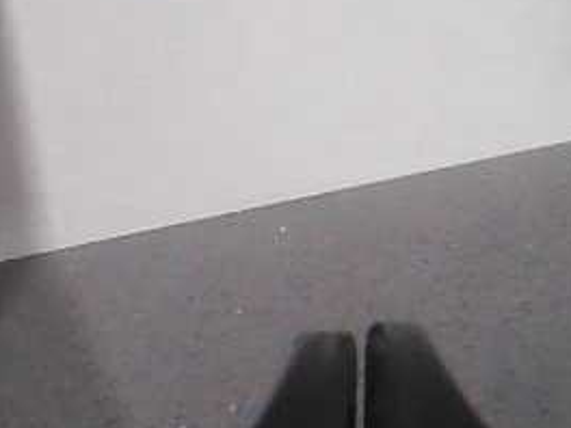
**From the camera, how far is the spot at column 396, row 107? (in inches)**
26.2in

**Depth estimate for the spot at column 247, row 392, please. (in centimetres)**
45.3cm

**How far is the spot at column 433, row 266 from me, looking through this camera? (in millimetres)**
531mm

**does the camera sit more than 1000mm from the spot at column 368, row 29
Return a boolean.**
False

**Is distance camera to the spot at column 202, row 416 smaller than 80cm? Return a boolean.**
True

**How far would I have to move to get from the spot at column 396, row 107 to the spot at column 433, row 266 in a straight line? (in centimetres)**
16.4cm

